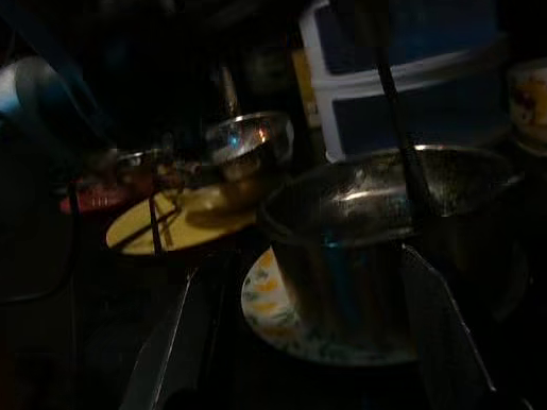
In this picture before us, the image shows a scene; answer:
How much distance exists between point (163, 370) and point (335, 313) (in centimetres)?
16.8

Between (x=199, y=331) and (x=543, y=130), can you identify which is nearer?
(x=199, y=331)

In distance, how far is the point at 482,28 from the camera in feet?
1.640

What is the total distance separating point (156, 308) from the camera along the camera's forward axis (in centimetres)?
33.1

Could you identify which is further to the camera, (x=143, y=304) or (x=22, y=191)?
(x=143, y=304)

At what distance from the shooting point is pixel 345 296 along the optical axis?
21.8 centimetres

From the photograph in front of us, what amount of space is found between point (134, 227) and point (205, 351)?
1.393 feet

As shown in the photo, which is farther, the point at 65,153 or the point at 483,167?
the point at 483,167

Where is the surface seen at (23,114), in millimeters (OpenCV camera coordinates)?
(-115, -42, 200)

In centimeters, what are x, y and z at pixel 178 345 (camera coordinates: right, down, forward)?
(-1.5, 2.3, 7.1)

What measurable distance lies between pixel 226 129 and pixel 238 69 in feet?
0.818

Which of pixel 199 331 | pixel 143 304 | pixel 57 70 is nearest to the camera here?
pixel 199 331

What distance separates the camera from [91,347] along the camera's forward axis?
0.988 feet

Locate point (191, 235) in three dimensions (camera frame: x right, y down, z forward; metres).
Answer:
(-0.083, 0.030, 0.444)

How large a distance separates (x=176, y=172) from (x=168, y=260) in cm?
8.5

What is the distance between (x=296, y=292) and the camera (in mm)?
244

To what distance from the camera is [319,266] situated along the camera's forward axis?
21.7 cm

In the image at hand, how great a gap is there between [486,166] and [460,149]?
0.085 feet

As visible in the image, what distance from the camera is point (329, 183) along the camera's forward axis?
1.064ft

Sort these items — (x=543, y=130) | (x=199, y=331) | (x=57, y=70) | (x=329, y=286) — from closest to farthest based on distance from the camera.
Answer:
(x=199, y=331) → (x=57, y=70) → (x=329, y=286) → (x=543, y=130)

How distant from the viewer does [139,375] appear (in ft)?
0.228

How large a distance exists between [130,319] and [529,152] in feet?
1.346

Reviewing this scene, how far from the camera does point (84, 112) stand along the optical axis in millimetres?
187
